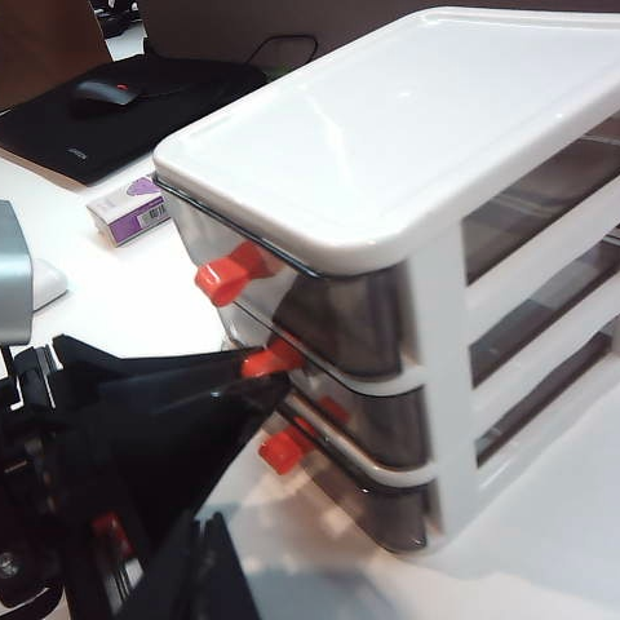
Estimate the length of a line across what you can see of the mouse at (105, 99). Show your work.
True size ≈ 4.2 cm
Endpoints: (105, 80), (105, 113)
Size in the image = 113 − 80 = 33 px
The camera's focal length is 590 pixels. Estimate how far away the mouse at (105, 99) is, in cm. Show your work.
Distance from the camera = focal length × true size / size in the image = 590 × 4.2 / 33 = 75.1 cm
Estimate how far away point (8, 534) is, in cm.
17.9
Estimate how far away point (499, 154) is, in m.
0.170
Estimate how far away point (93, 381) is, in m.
0.225
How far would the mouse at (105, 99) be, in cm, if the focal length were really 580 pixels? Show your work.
Distance from the camera = focal length × true size / size in the image = 580 × 4.2 / 33 = 73.8 cm
